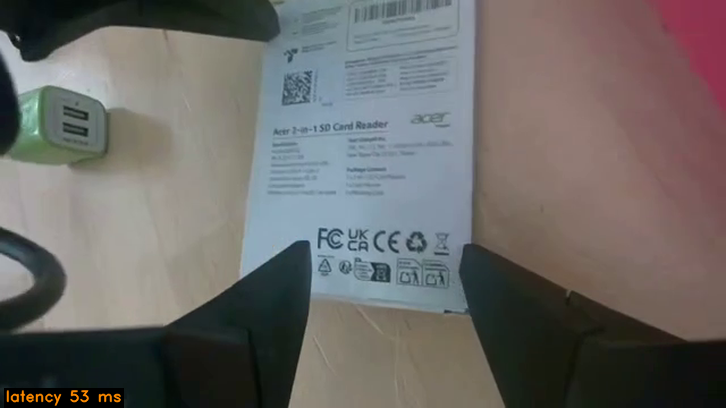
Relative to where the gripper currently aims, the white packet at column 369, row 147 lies one centimetre left and three centimetres up.
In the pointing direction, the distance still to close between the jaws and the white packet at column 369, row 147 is three centimetres.
